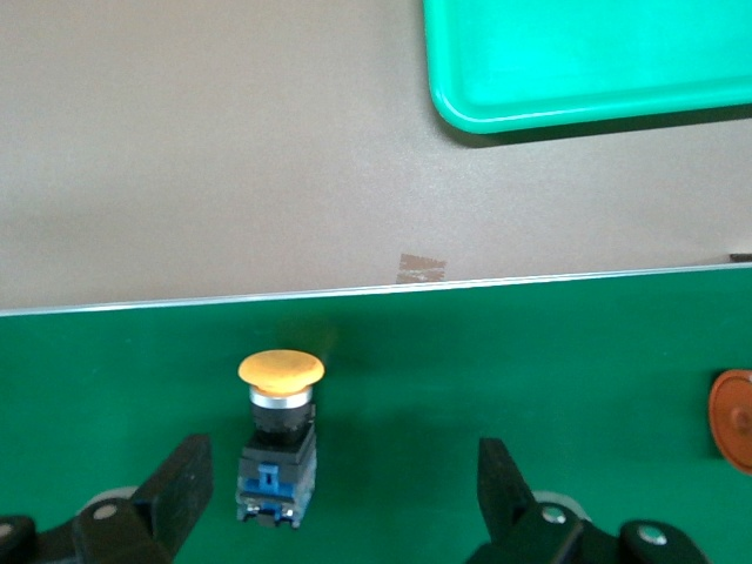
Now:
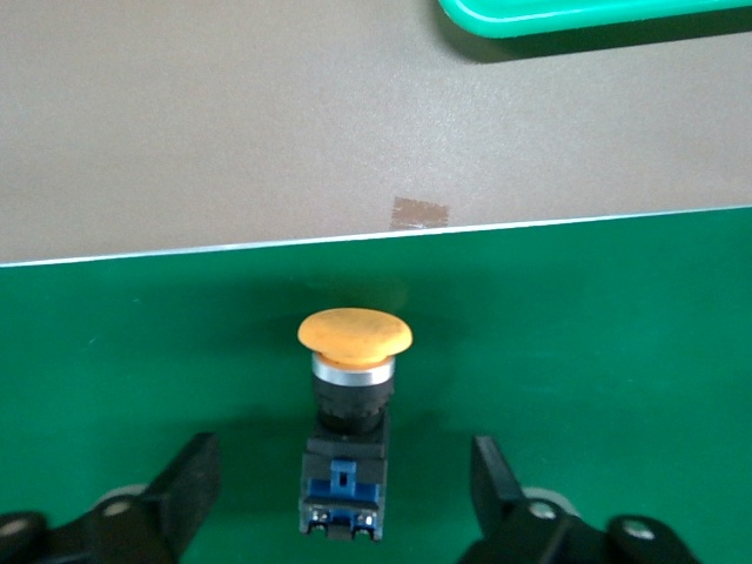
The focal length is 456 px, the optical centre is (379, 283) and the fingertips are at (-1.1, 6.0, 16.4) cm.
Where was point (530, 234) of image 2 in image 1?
[494, 291]
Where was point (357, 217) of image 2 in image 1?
[370, 270]
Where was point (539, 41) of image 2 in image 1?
[518, 132]
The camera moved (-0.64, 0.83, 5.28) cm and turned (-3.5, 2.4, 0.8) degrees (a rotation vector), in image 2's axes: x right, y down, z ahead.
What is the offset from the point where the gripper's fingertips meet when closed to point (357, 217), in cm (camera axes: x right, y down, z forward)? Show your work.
Match in image 1: (370, 270)
Lens distortion: small
Corrected for the turn = (370, 270) rotated by (3.5, -2.4, -0.8) degrees = (350, 242)
Shift in y = 242 - 217 = 25 px
Pixels from centre = 242 - 283 = -41 px
Depth = (focal length * move down - pixels from centre * move ahead) / shift = (456 * 0.83 - (-41) * 5.28) / 25 = (378.48 - (-216.48)) / 25 = 594.96 / 25 = 23.8 cm
Right of the camera = (x - centre x) * depth / focal length = (357 - 379) * 23.8 / 456 = -1.1 cm
Down from the camera = (y - centre y) * depth / focal length = (217 - 283) * 23.8 / 456 = -3.4 cm
From the fingertips = (right, down, depth) - fingertips = (-1.1, -3.4, 23.8) - (-1.1, 6.0, 16.4) = (0.0, -9.4, 7.4) cm
If I closed now, would that point be between the fingertips? no
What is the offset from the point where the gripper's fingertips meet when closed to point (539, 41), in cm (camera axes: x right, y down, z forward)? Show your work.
Match in image 1: (518, 132)
Lens distortion: small
Corrected for the turn = (518, 132) rotated by (3.5, -2.4, -0.8) degrees = (498, 101)
Shift in y = 101 - 41 = 60 px
Pixels from centre = 101 - 283 = -182 px
Depth = (focal length * move down - pixels from centre * move ahead) / shift = (456 * 0.83 - (-182) * 5.28) / 60 = (378.48 - (-960.96)) / 60 = 1339.44 / 60 = 22.3 cm
Right of the camera ~ 8.0 cm
Down from the camera ~ -12.0 cm
From the fingertips = (right, down, depth) - fingertips = (8.0, -12.0, 22.3) - (-1.1, 6.0, 16.4) = (9.1, -18.0, 5.9) cm
If I closed now, would that point be between the fingertips? no
